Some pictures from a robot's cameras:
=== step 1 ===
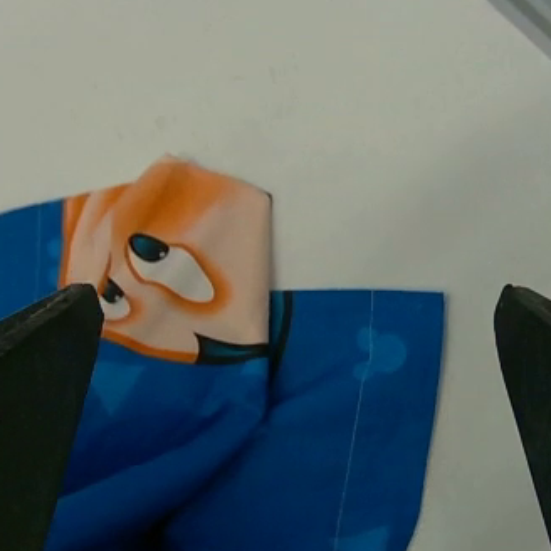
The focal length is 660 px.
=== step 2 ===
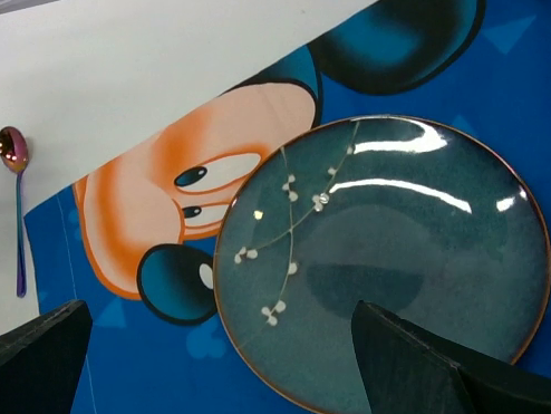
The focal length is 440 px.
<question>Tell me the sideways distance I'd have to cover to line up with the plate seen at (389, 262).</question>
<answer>right by 11.7 cm</answer>
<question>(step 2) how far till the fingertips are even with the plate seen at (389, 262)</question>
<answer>10.9 cm</answer>
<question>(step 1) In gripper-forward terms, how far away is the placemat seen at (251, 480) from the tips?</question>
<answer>4.6 cm</answer>
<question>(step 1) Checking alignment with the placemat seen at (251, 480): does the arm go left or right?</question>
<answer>left</answer>
